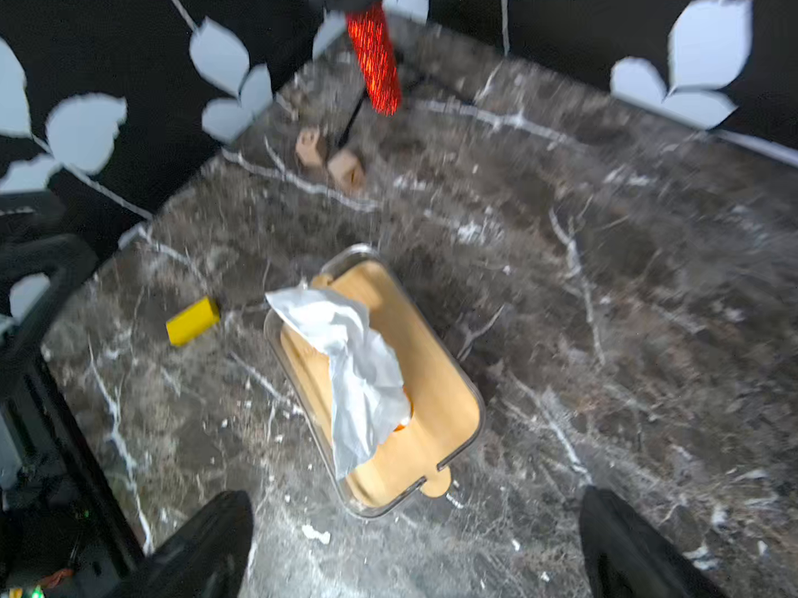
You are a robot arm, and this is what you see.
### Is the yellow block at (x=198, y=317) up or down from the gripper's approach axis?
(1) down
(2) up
1

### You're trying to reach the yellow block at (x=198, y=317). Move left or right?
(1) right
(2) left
2

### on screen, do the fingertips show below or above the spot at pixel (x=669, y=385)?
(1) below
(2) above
1

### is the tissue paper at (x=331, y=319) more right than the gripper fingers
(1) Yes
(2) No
2

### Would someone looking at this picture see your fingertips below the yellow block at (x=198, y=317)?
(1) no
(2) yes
2

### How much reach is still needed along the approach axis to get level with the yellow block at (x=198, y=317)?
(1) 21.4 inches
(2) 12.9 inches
2

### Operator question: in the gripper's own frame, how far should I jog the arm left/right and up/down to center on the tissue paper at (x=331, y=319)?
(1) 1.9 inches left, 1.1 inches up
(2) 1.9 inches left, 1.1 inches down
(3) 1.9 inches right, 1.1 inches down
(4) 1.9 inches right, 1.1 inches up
2

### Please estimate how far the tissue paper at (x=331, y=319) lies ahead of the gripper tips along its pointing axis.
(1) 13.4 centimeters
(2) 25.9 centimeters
1

